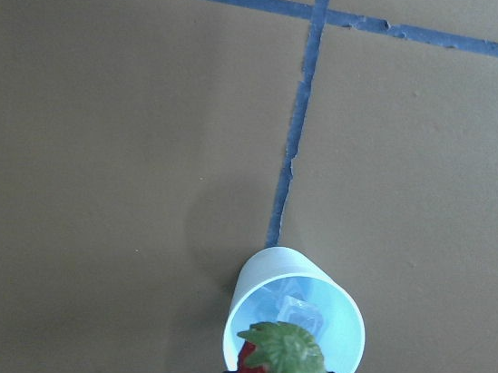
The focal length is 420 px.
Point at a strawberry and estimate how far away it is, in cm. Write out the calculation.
Location: (280, 354)
Edges: (239, 353), (321, 353)
Size in pixels = 321 - 239 = 82 px
Real size ≈ 3.1 cm
Depth = focal length · real size / size in pixels = 420 · 3.1 / 82 = 15.9 cm
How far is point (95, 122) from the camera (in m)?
0.29
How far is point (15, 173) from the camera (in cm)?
29.6
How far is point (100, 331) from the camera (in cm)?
31.2
